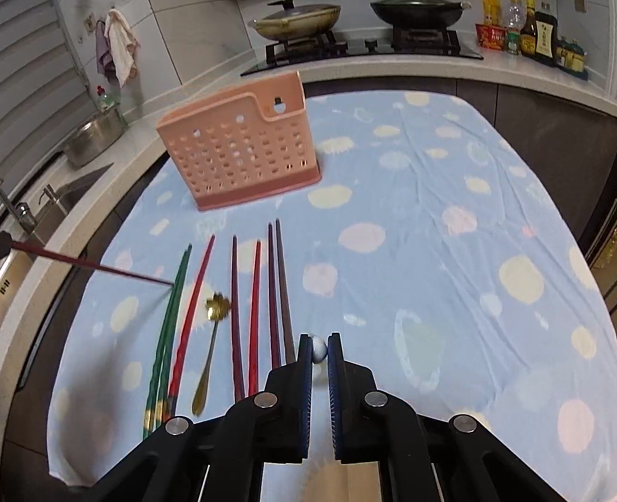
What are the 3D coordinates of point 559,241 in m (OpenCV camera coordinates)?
(0.287, -0.018, 0.235)

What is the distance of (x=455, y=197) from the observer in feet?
1.012

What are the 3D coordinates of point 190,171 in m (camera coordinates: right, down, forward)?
(-0.159, -0.108, 0.353)

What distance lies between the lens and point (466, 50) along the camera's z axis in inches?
25.30

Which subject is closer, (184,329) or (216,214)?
(184,329)

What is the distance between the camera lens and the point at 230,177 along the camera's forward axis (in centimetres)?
36.1

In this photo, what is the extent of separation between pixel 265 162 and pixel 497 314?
0.310 meters

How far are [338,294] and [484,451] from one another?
21.0cm

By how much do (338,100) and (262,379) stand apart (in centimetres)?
54.1

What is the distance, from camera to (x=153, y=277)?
33.0 centimetres

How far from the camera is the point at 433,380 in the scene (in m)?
0.185

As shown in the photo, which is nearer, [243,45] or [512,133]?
[512,133]

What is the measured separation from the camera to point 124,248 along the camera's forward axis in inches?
15.38

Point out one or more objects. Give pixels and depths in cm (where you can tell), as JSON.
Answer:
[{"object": "dark red chopstick", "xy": [92, 265]}, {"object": "blue spotted cloth", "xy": [434, 184], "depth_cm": 33.1}, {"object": "gold spoon", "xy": [212, 346], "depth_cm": 24.8}]

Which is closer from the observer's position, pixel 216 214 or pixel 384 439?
pixel 384 439

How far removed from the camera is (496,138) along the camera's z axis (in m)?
0.388

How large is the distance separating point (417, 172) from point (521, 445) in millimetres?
332

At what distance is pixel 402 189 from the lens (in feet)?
1.099
